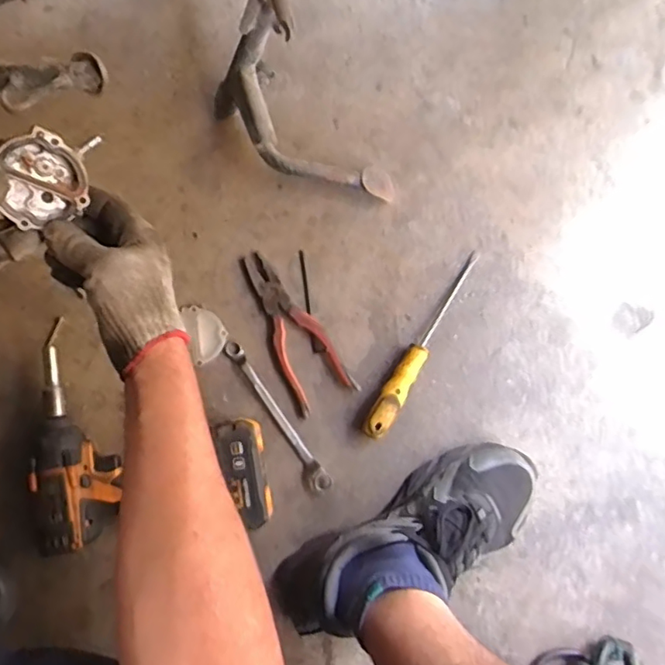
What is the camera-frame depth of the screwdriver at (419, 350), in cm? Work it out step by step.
Edges: (471, 252), (371, 437)
True size across the line of sight ≈ 23.4 cm
Size in the image = √((471 - 371)² + (437 - 252)²) = 210 px
Focal length ≈ 570 px
Depth = focal length · true size / size in the image = 570 · 23.4 / 210 = 63.5 cm
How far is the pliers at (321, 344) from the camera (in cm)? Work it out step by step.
Edges: (243, 256), (359, 389)
True size across the line of sight ≈ 19.7 cm
Size in the image = √((359 - 243)² + (389 - 256)²) = 176 px
Depth = focal length · true size / size in the image = 570 · 19.7 / 176 = 63.8 cm
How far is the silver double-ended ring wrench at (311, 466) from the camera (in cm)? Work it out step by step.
Edges: (225, 343), (324, 490)
True size across the line of sight ≈ 19.7 cm
Size in the image = √((324 - 225)² + (490 - 343)²) = 177 px
Depth = focal length · true size / size in the image = 570 · 19.7 / 177 = 63.4 cm
